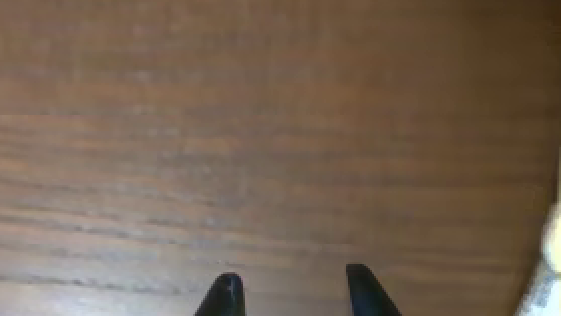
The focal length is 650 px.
point (453, 246) camera range:
21.2 cm
lens-to-point (23, 37) distance:
21.2 cm
measured depth of point (312, 310):
21.7 cm
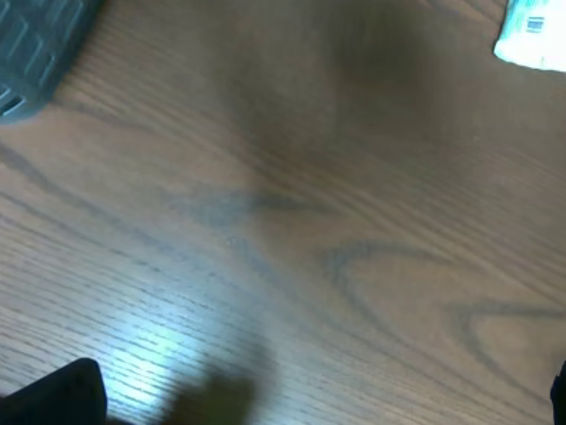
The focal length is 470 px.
point (283, 331) camera range:
33.0 cm
lens-to-point (529, 35) distance:
34.4 cm
measured depth of point (37, 79):
28.3 cm
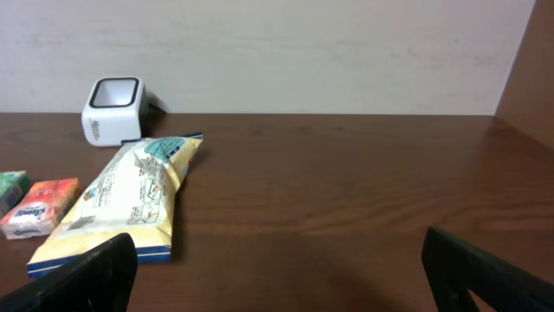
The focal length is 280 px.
point (378, 272) camera range:
27.8 cm
lens-to-point (423, 185) distance:
40.3 cm
measured depth of point (73, 107):
58.8 cm
